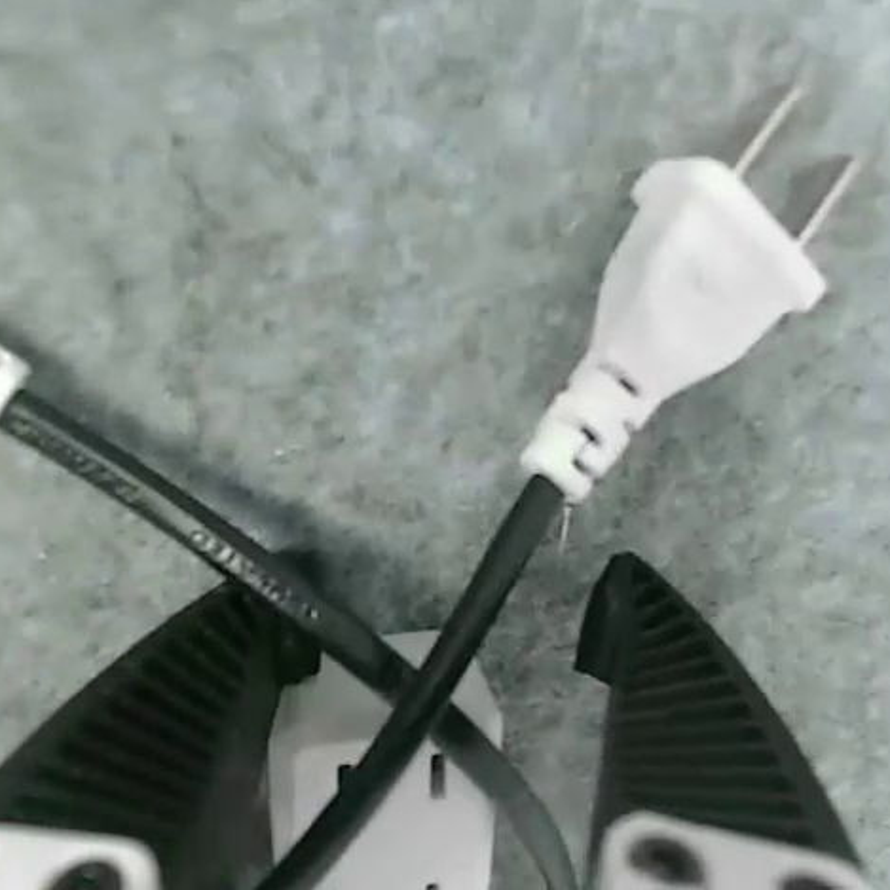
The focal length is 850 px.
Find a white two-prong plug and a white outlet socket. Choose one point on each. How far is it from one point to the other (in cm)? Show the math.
White two-prong plug: pixel (693, 272), depth ~ 10.2 cm
White outlet socket: pixel (429, 837), depth ~ 11.6 cm
Offset across the image ~ 8.0 cm
Depth offset = 11.6 - 10.2 = 1.4 cm
Distance = sqrt(offset across the image**2 + depth offset**2) = sqrt(8.0**2 + 1.4**2) = 8.1 cm
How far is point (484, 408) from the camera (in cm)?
11.5
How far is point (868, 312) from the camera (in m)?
0.121
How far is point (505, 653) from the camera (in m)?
0.129
